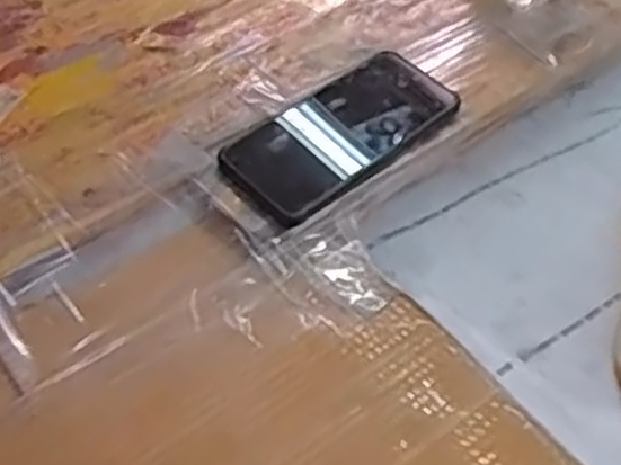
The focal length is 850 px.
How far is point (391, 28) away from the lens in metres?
0.696

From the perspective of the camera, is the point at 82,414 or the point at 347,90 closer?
the point at 82,414

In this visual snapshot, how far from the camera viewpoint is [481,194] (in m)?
0.636

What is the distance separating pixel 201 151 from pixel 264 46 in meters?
0.132

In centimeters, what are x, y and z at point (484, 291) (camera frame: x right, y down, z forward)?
(11.6, 3.9, 57.7)

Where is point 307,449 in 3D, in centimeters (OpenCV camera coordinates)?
(-0.2, 11.3, 46.0)

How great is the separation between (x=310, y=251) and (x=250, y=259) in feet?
0.126

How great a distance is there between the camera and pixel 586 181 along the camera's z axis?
0.645m

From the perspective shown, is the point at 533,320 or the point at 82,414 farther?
the point at 533,320

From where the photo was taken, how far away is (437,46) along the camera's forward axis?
673mm

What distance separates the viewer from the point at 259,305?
515 mm

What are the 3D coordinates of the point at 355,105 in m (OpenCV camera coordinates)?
(0.032, -0.090, 0.596)

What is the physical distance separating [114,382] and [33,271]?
0.315 ft

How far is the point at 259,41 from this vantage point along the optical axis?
0.680m

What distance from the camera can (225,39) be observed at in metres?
0.682

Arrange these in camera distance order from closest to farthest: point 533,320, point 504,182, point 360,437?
1. point 360,437
2. point 533,320
3. point 504,182

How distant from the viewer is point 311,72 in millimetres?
657

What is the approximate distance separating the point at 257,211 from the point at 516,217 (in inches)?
7.79

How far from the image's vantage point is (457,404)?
474 mm

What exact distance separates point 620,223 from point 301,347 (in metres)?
0.264

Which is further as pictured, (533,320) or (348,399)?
(533,320)

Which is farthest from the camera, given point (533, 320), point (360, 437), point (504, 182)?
point (504, 182)

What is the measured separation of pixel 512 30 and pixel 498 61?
35 millimetres
